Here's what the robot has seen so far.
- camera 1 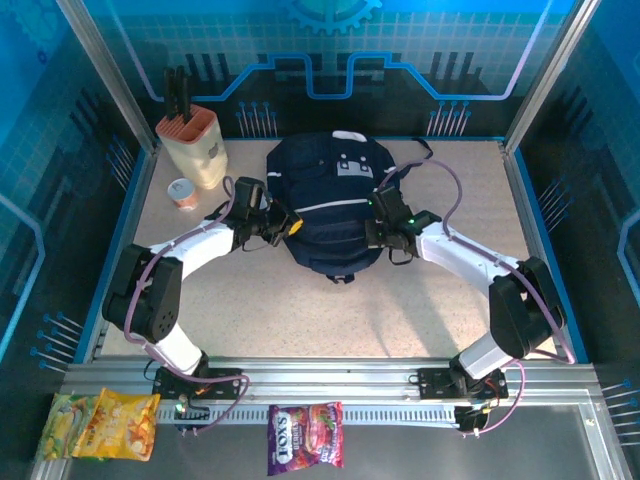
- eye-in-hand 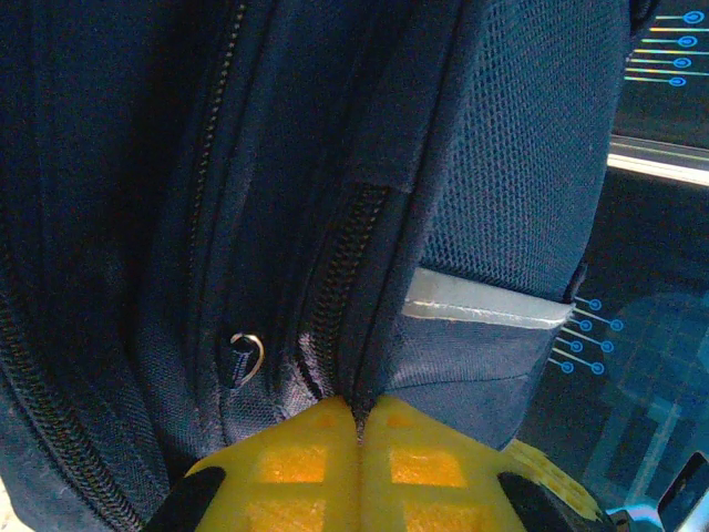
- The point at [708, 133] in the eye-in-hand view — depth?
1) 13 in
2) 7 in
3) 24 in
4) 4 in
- 3
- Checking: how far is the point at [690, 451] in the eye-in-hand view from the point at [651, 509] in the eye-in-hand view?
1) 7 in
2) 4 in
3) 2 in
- 2
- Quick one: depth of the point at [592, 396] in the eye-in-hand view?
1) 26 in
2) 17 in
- 1
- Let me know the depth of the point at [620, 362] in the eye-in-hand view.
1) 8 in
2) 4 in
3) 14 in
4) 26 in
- 4
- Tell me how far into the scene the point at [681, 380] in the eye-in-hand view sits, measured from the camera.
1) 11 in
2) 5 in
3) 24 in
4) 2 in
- 3
